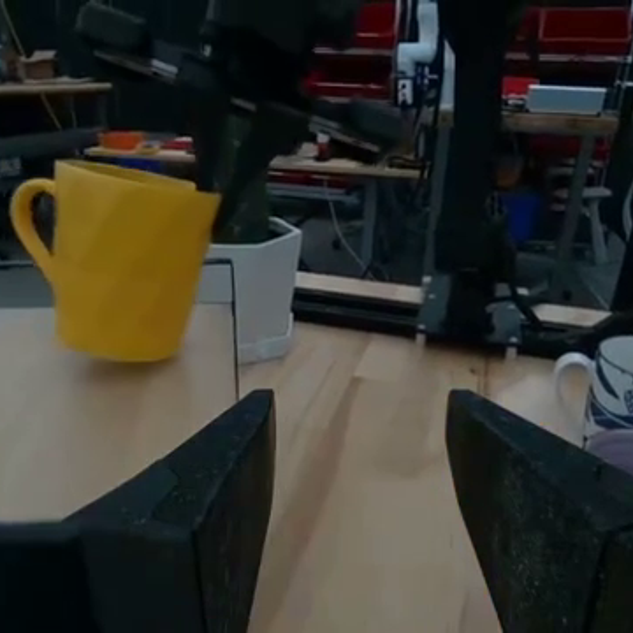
Is the handle seen at (27,238) located on the left relative to the gripper in this image? True or false?
Answer:
True.
Would you say the orange-yellow mug is left or right of the gripper?
Answer:
left
how far do I still have to push forward to be even with the handle seen at (27,238)
Use mm. Digits only.
Answer:
221
